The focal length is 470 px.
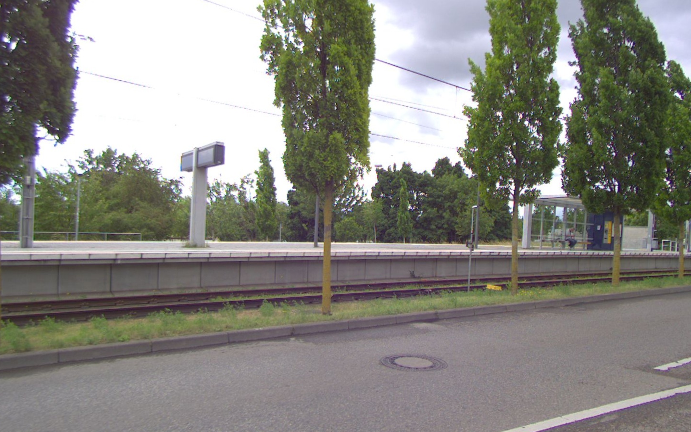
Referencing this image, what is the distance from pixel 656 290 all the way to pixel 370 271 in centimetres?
871

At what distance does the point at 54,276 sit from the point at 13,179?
562 centimetres

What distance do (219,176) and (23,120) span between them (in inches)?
1002

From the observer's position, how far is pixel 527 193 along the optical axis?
12822 millimetres

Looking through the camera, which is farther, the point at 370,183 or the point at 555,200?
the point at 370,183

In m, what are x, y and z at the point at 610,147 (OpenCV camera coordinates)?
(8.49, -2.10, 15.57)

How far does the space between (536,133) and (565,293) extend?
4.26 meters

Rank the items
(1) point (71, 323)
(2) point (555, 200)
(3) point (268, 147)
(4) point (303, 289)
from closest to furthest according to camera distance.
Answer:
1. (1) point (71, 323)
2. (4) point (303, 289)
3. (2) point (555, 200)
4. (3) point (268, 147)

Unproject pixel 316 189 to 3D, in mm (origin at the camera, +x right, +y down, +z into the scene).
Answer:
(-601, -523, 9711)

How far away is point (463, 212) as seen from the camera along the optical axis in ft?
153

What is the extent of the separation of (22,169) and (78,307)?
4.45 m

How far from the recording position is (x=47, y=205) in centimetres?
2412

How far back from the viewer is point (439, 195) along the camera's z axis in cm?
5259

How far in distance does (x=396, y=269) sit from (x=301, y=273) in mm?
4241

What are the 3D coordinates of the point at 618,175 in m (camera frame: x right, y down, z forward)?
(8.53, -1.21, 15.21)

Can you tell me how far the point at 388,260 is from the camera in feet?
57.9

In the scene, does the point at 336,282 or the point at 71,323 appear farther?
the point at 336,282

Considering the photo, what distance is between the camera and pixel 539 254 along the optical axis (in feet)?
77.2

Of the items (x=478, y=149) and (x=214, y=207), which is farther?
(x=214, y=207)

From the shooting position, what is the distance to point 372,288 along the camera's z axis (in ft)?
44.4

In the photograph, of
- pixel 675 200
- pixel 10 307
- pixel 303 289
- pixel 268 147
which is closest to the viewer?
pixel 10 307

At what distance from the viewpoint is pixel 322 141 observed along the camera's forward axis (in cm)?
887

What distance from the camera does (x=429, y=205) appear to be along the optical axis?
5179cm
